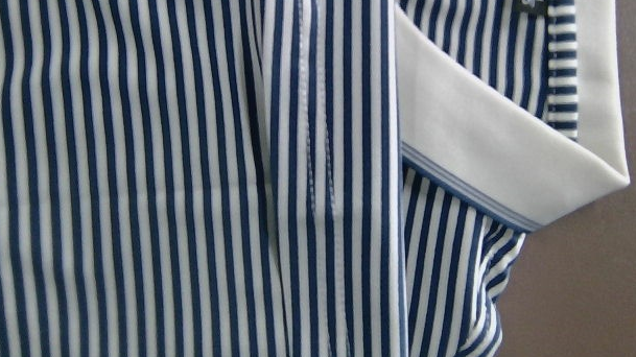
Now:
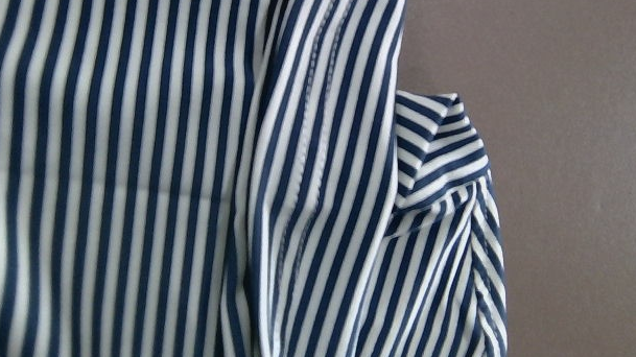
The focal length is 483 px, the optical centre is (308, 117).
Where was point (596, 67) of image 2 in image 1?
out of view
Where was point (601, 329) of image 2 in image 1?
out of view
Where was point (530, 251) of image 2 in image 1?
out of view
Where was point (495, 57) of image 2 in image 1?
out of view
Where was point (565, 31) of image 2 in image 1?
out of view
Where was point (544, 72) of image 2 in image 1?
out of view
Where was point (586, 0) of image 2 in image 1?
out of view
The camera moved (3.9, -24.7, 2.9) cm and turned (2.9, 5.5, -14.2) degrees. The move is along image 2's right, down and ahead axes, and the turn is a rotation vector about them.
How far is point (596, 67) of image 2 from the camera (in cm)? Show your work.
Same point in image 1: out of view, so can't triangulate
Estimated depth ≈ 18.9 cm
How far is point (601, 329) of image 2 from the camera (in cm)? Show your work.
Same point in image 1: out of view, so can't triangulate
Estimated depth ≈ 18.7 cm
